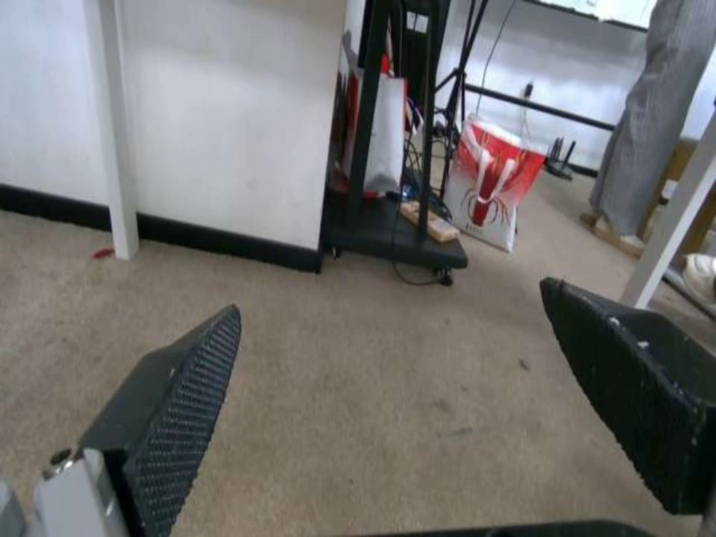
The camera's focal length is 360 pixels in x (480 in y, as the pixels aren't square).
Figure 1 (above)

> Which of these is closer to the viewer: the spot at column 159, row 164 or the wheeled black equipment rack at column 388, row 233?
the spot at column 159, row 164
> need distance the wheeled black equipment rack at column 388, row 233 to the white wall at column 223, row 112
18.5 inches
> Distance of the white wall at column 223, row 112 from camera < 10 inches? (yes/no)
no
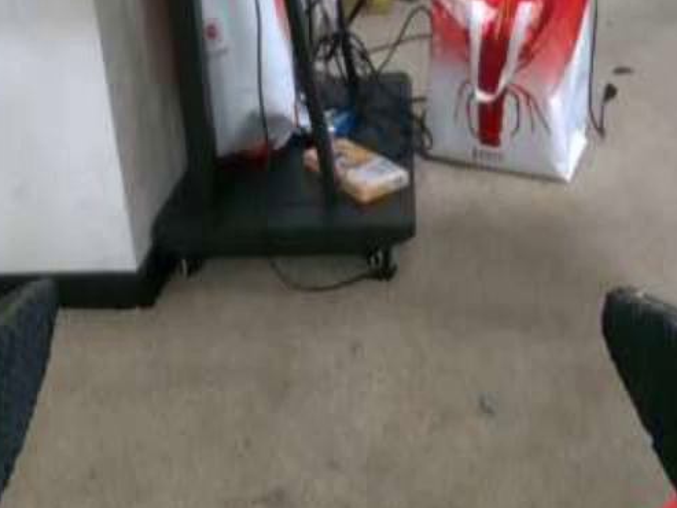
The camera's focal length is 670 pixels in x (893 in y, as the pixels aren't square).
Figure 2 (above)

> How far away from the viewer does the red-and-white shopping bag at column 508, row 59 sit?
47.8 inches
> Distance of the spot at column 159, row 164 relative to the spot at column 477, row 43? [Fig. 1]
97.1 inches
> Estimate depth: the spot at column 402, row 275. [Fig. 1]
39.8 inches
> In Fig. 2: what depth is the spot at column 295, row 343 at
35.9 inches
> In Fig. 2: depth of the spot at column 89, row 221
37.9 inches
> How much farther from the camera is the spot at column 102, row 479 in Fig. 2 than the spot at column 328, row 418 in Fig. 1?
5.2 inches
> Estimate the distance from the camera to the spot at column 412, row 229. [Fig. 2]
39.3 inches
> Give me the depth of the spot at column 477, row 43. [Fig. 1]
102.3 inches
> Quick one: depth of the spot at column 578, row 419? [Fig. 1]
28.6 inches
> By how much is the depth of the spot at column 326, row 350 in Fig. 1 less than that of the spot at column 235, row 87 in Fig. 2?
14.4 inches
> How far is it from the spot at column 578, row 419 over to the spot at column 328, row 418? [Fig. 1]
20.1 inches
